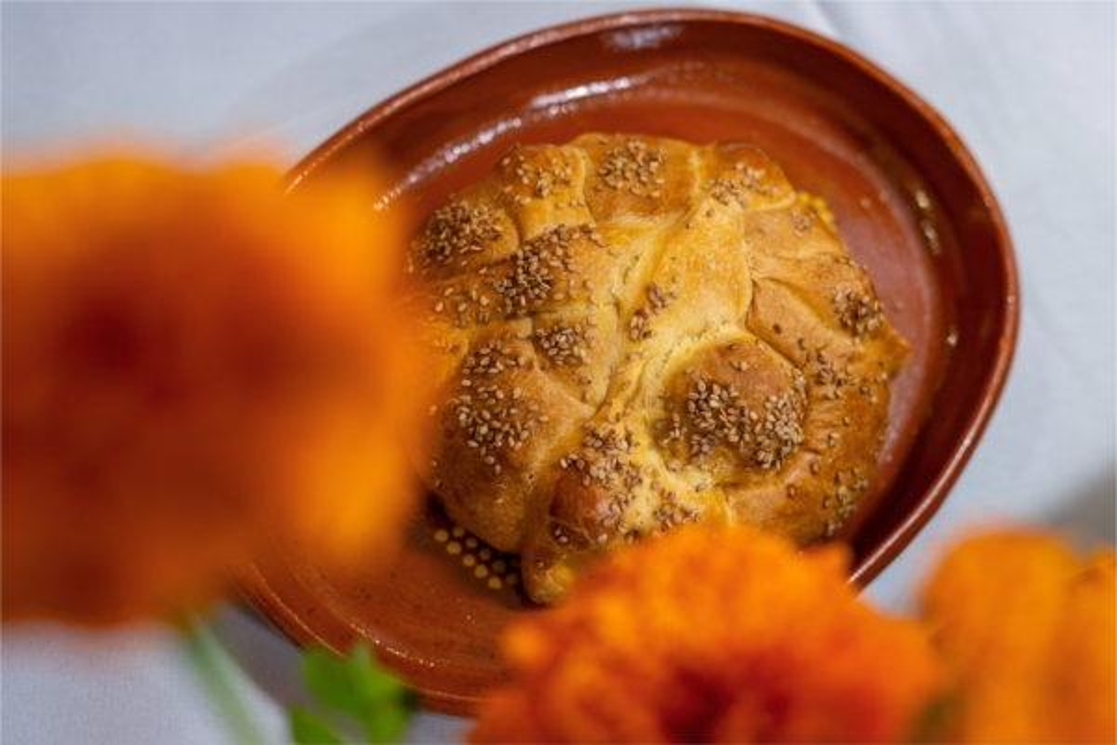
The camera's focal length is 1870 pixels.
- is the round bread loaf over 8.2 cm wide
True or false?
- true
- From where this photo was taken, how far away is the round bread loaf (centimeters)?
- approximately 54.6 cm
